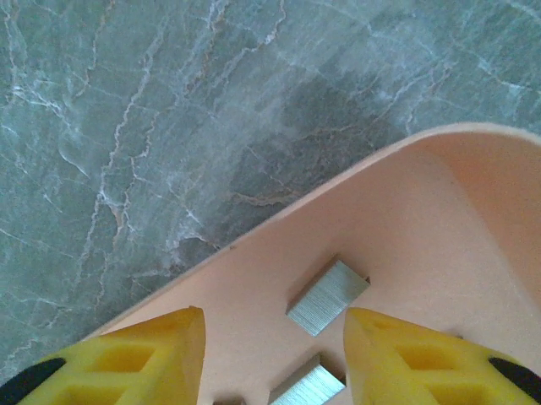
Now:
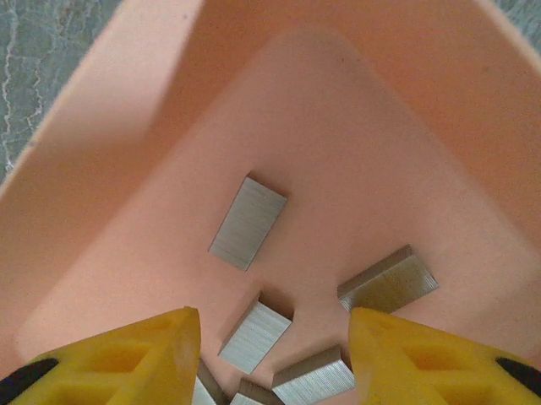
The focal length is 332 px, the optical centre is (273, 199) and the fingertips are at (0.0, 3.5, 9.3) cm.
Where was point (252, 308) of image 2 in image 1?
[313, 368]
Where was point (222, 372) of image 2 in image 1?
out of view
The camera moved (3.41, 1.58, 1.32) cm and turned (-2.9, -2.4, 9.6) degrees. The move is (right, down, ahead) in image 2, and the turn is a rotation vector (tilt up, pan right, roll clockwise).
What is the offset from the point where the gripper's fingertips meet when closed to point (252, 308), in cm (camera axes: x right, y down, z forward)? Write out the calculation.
In image 1: (313, 368)
Lens distortion: small
Without the rotation = (313, 368) rotated by (2.9, 2.4, -9.6) degrees = (352, 339)
Shift in x = 352 − 252 = 100 px
Pixels from centre = 352 − 273 = 79 px
Depth = (focal length × move right − pixels from centre × move ahead) ÷ shift = (332 × 3.41 − 79 × 1.32) ÷ 100 = (1132.12 − 104.28) ÷ 100 = 1027.84 ÷ 100 = 10.3 cm
Right of the camera = (x − centre x) × depth ÷ focal length = (252 − 273) × 10.3 ÷ 332 = -0.7 cm
Down from the camera = (y − centre y) × depth ÷ focal length = (308 − 199) × 10.3 ÷ 332 = 3.4 cm
From the fingertips = (right, down, depth) − fingertips = (-0.7, 3.4, 10.3) − (0.0, 3.5, 9.3) = (-0.7, -0.1, 1.0) cm
Between the fingers? maybe
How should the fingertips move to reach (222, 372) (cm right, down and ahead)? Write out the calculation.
In image 1: out of view, so can't triangulate
Estimated depth ≈ 11.9 cm
Right of the camera = (x − centre x) × depth ÷ focal length = (222 − 273) × 11.9 ÷ 332 = -1.8 cm
Down from the camera = (y − centre y) × depth ÷ focal length = (372 − 199) × 11.9 ÷ 332 = 6.2 cm
From the fingertips = (right, down, depth) − fingertips = (-1.8, 6.2, 11.9) − (0.0, 3.5, 9.3) = (-1.8, 2.7, 2.6) cm
Between the fingers? no
